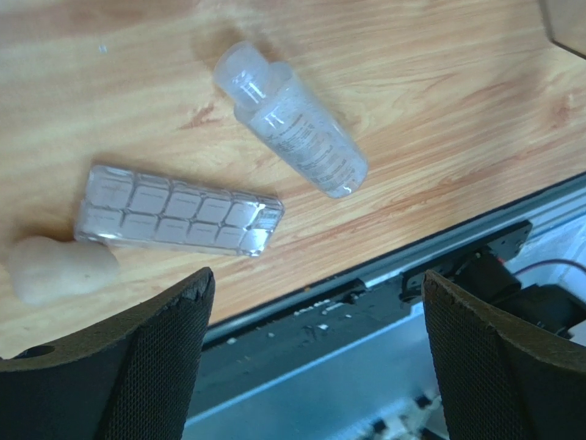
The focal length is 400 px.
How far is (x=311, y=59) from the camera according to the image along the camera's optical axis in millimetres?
240

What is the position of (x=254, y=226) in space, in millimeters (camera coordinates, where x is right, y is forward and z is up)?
(-27, 294, -5)

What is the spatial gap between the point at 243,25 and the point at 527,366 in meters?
0.206

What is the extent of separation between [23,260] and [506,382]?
0.240m

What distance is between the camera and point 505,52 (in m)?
0.297

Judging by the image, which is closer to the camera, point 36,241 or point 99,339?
point 99,339

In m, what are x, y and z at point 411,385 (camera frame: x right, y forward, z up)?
(0.231, 0.751, -0.322)

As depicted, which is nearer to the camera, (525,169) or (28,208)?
(28,208)

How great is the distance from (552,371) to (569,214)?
594mm

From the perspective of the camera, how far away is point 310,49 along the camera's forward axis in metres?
0.236

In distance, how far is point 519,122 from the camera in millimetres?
362

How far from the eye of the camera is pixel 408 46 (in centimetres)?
26.0

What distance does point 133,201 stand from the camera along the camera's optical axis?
0.792ft

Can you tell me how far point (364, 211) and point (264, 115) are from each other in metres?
0.171

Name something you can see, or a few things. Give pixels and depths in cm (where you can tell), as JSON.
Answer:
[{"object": "grey-brown gridded palette", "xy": [176, 211], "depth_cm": 25.8}, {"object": "black rail", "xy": [437, 265]}, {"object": "clear bottle", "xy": [298, 133]}]

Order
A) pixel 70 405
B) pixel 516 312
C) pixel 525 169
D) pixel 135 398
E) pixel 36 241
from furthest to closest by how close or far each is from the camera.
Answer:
pixel 525 169
pixel 516 312
pixel 36 241
pixel 135 398
pixel 70 405

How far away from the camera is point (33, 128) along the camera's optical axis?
0.676ft

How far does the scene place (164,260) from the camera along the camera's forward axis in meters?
0.298
